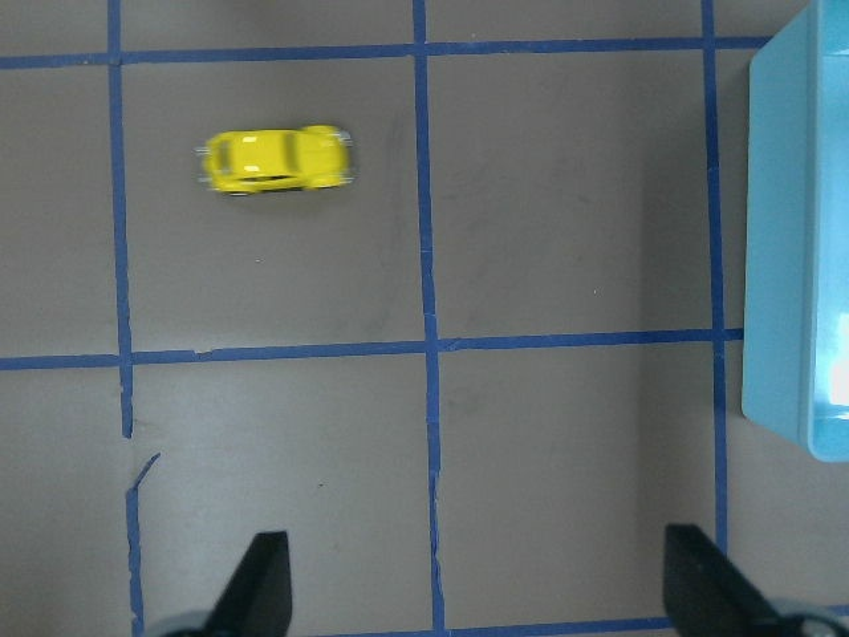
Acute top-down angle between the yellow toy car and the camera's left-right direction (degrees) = 7
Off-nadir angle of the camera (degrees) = 2
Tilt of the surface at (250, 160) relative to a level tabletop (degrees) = 3
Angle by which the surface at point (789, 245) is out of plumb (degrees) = 3
